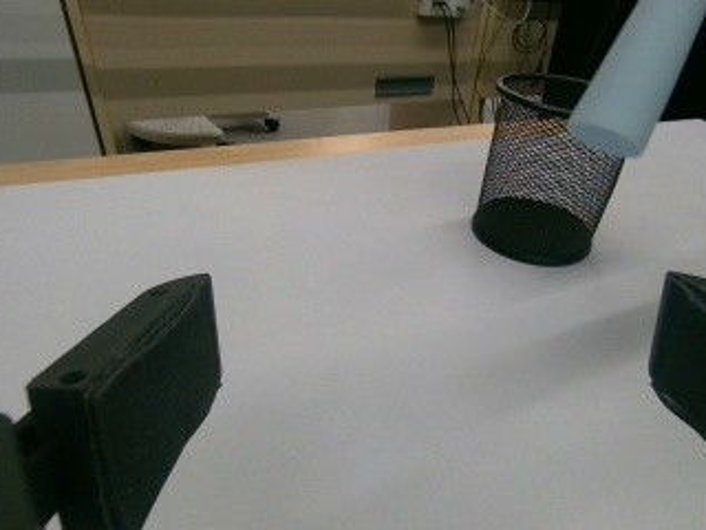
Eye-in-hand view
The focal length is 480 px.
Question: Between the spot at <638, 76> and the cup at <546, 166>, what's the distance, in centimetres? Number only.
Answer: 10.1

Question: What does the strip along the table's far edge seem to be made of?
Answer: Light-coloured wood.

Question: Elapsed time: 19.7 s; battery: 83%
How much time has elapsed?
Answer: The elapsed time is 19.7 s.

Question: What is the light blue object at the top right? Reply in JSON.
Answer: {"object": "smooth light blue cylinder, partly out of view"}

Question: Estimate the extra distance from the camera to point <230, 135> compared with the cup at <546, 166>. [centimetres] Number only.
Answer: 173.3

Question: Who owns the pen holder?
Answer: Can't tell from the photo.

